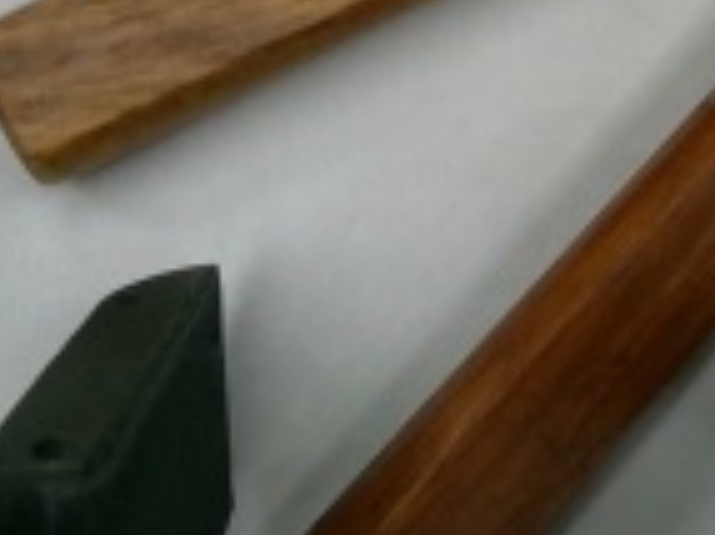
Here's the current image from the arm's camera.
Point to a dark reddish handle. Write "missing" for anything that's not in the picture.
(672,287)
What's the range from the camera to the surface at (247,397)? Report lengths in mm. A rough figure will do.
Around 111 millimeters.
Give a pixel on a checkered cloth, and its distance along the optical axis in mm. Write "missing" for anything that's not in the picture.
missing
